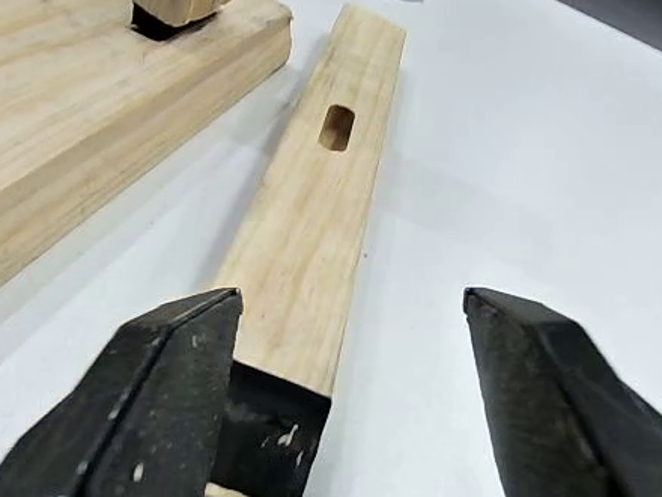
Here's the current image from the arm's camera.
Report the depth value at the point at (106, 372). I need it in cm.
The depth is 6.5 cm.
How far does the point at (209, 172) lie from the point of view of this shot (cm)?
17.3 cm, roughly.
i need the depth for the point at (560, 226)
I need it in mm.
Depth: 206 mm.
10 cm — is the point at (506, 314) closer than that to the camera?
yes
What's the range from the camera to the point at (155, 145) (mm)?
164 mm from the camera.
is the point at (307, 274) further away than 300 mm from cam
no
